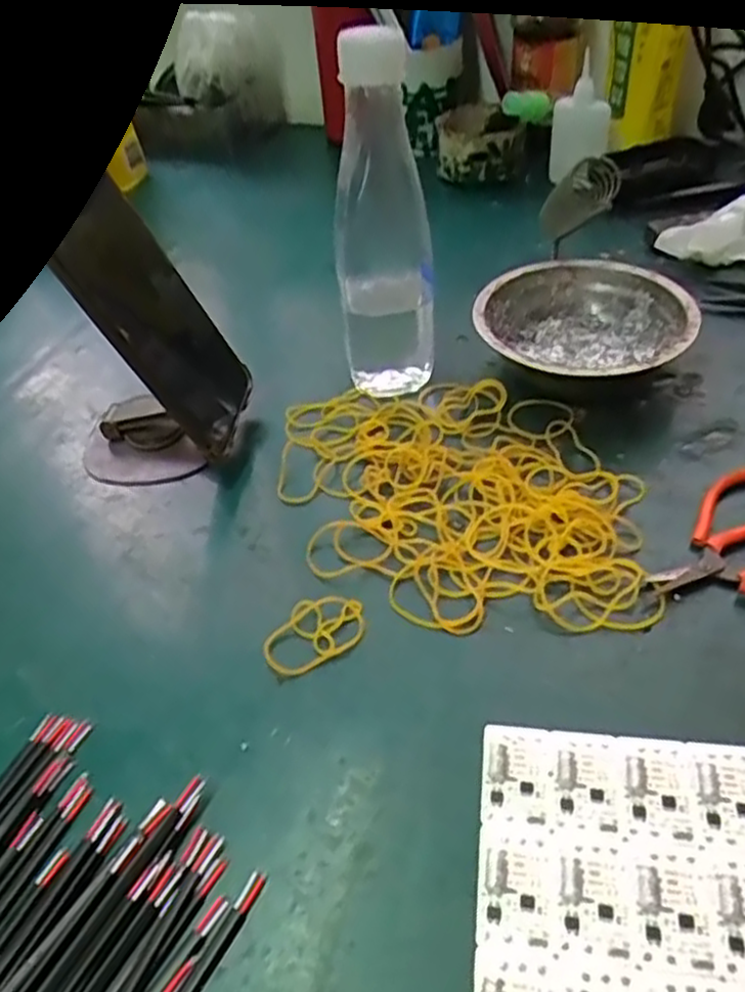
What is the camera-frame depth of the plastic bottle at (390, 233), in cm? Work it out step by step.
Edge pixels: (383, 25), (383, 396)
Real size across the view ≈ 20.4 cm
Apparent size = 396 - 25 = 371 px
Focal length ≈ 740 px
Distance = focal length * real size / apparent size = 740 * 20.4 / 371 = 40.7 cm
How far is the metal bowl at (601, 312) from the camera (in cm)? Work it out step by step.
Edge pixels: (471, 319), (701, 319)
Real size across the view ≈ 13.7 cm
Apparent size = 701 - 471 = 230 px
Distance = focal length * real size / apparent size = 740 * 13.7 / 230 = 44.1 cm
